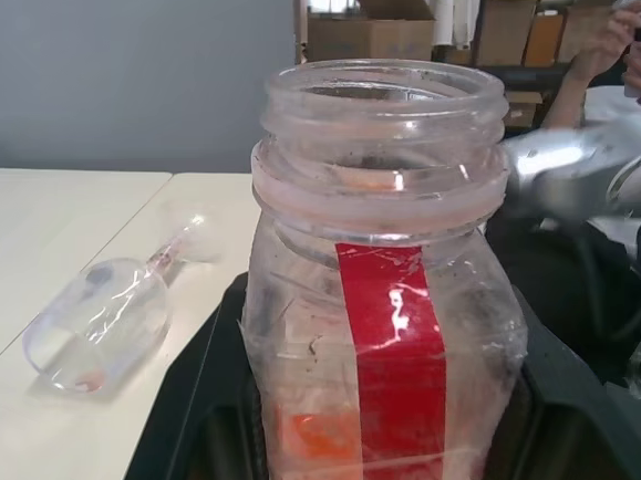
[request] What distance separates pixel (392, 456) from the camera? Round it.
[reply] about 0.06 m
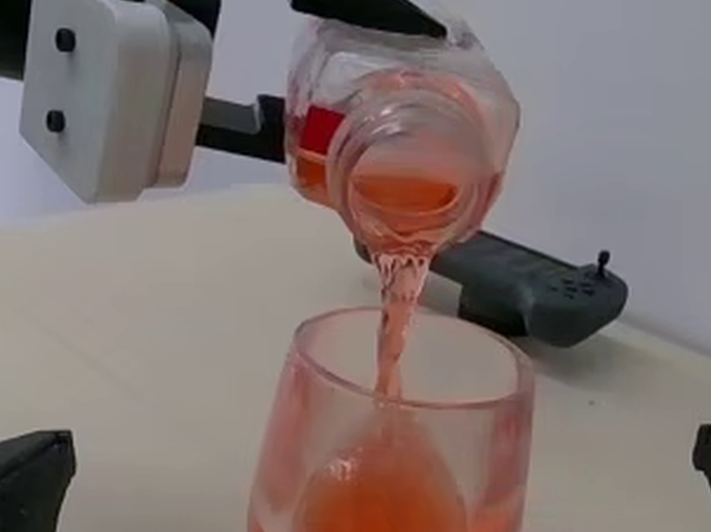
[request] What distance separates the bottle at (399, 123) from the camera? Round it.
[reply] about 0.22 m
